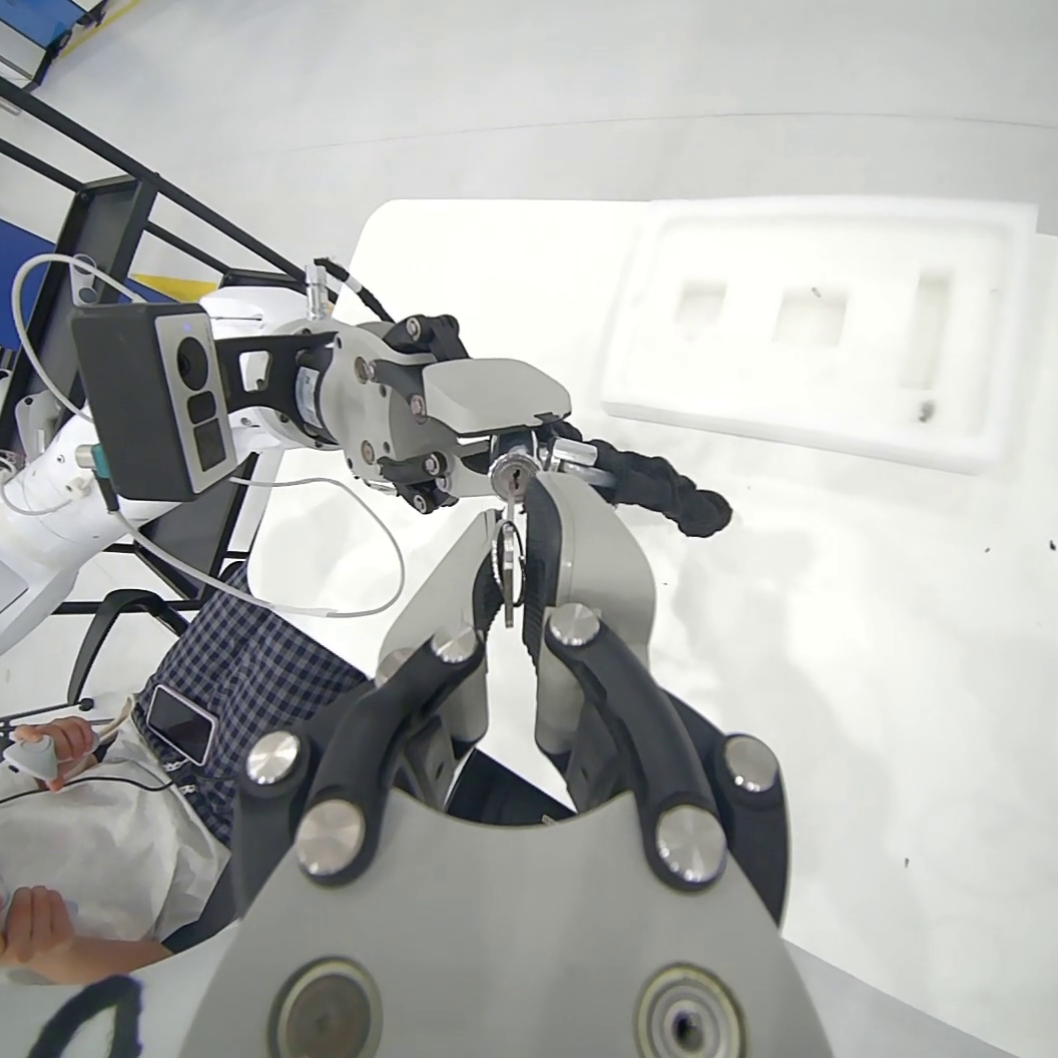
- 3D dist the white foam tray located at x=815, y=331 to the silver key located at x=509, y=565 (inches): 16
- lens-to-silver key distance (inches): 4
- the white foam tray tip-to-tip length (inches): 13
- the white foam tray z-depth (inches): 15
